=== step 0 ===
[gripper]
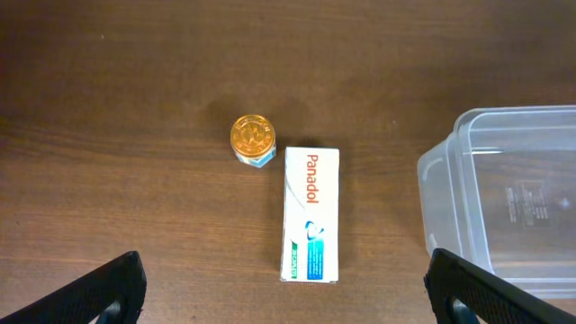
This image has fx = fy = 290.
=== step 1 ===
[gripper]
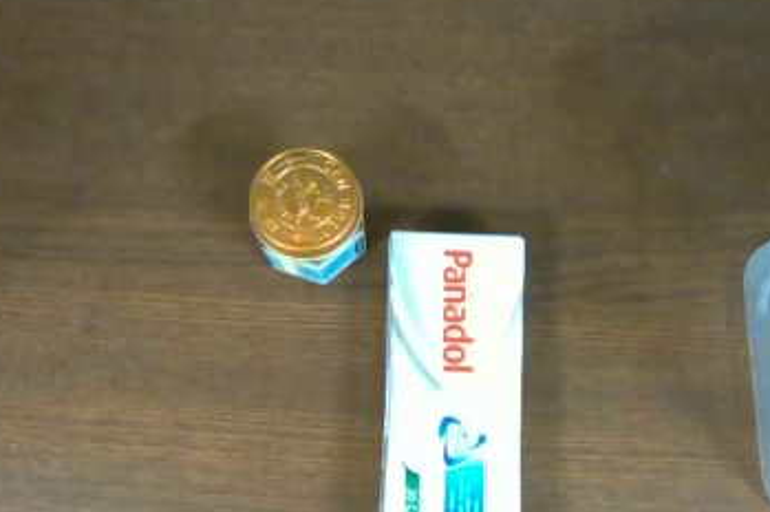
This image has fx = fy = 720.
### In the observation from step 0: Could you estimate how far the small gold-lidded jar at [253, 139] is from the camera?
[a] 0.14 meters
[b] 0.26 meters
[b] 0.26 meters

